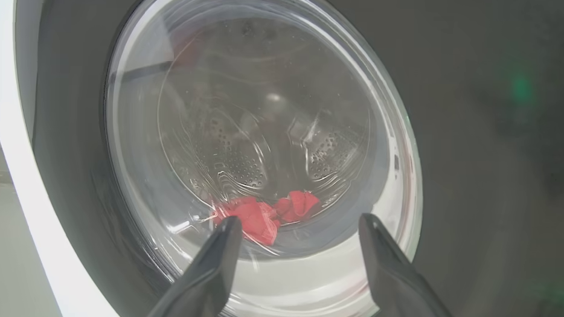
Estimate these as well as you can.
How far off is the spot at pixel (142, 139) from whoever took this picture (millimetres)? around 366mm
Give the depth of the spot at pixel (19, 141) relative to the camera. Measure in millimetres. around 333mm
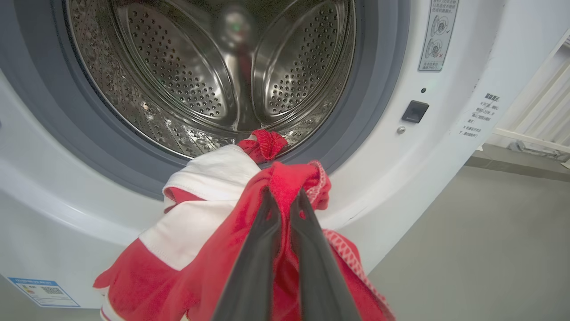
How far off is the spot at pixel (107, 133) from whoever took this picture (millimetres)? around 223mm
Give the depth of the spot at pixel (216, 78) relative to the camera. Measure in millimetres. around 511mm
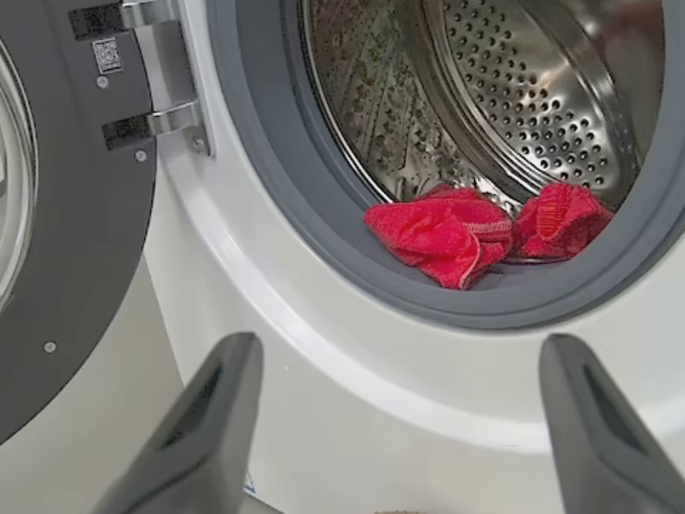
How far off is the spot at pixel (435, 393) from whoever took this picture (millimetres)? around 485mm
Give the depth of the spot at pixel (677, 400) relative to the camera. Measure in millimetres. around 361mm
